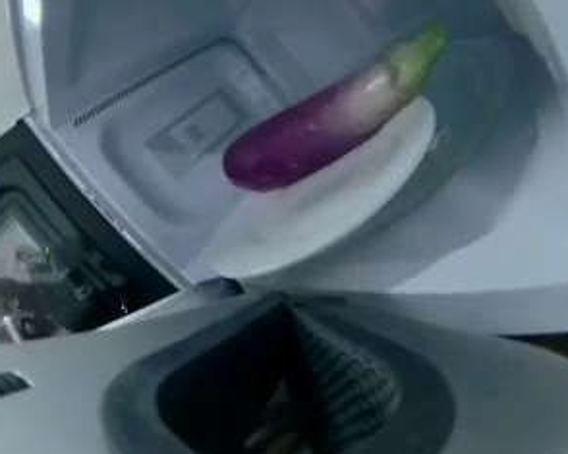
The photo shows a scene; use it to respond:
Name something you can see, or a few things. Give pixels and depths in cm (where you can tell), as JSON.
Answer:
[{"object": "purple eggplant", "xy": [329, 118], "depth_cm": 15.5}, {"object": "white plate", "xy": [342, 198]}]

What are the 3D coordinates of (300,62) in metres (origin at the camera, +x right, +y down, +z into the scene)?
(0.021, -0.205, 0.325)

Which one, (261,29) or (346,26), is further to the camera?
(261,29)

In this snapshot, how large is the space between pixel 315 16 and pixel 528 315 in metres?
0.324

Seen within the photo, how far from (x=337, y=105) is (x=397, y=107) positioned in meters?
0.033

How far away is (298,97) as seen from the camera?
35.8 cm

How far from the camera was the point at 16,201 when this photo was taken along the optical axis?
20.1cm

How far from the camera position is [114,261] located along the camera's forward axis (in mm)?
248

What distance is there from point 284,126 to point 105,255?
198 mm

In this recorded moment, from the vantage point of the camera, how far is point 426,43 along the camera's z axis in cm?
12.8

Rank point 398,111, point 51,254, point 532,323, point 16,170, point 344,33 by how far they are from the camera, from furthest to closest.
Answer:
1. point 344,33
2. point 51,254
3. point 16,170
4. point 398,111
5. point 532,323

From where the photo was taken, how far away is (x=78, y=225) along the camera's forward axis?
0.228 metres

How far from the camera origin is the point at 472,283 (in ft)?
0.279

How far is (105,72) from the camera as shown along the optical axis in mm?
184

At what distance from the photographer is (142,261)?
256mm

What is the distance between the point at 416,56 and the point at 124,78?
9.43 inches

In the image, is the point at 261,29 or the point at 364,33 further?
the point at 261,29

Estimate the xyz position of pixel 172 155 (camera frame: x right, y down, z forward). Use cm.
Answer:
(-11.8, -7.2, 29.1)
